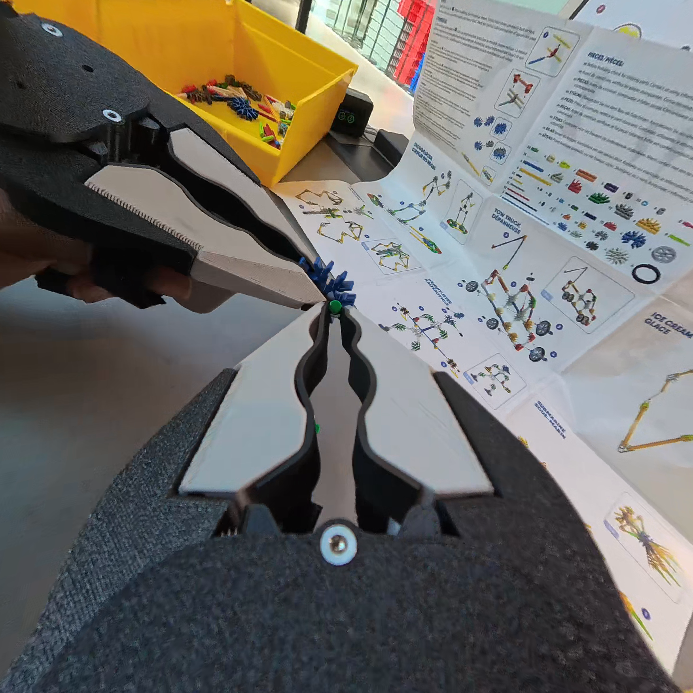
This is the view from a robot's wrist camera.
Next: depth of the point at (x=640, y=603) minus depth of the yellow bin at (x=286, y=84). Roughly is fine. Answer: Approx. -11 in.
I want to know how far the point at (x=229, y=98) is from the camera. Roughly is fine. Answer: Approx. 19 in.
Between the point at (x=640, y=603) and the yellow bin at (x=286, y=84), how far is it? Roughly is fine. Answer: Approx. 30 in.
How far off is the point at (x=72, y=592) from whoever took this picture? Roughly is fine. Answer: Approx. 2 in.
